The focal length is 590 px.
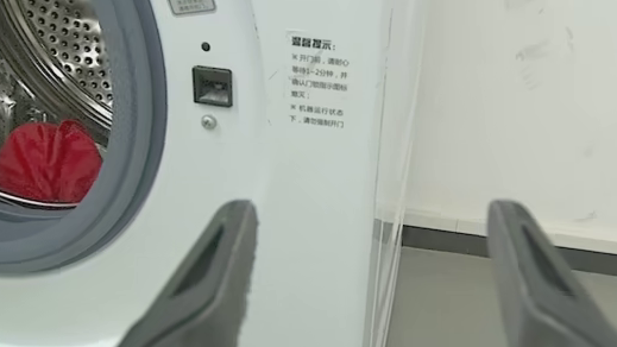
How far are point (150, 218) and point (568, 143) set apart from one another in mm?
724

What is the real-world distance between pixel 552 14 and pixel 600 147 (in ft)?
0.746

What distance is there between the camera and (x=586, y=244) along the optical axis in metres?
0.948

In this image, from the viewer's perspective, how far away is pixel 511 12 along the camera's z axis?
84.1 centimetres

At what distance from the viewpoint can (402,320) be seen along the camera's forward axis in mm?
882

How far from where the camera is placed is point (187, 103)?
0.351 metres

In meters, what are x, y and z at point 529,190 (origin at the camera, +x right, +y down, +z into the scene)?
(0.370, 0.028, 0.949)

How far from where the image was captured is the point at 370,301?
388mm

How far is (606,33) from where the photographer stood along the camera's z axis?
81.6 cm

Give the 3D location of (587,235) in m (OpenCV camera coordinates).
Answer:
(0.472, 0.105, 0.947)

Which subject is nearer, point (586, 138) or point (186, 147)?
point (186, 147)

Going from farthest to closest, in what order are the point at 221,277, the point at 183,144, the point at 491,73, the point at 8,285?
the point at 491,73 > the point at 8,285 > the point at 183,144 > the point at 221,277

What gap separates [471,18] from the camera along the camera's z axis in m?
0.860

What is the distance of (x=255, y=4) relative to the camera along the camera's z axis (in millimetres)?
293

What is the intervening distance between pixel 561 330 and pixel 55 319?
1.511 feet

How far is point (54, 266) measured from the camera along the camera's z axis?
443mm

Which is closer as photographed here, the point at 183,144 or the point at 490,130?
the point at 183,144

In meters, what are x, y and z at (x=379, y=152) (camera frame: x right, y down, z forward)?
(0.039, -0.012, 0.320)

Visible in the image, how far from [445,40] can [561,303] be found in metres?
0.851

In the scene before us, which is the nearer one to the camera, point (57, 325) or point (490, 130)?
point (57, 325)

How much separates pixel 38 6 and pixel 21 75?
0.092 metres

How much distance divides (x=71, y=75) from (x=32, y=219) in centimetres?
38.7

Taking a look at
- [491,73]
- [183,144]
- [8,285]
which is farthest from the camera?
[491,73]
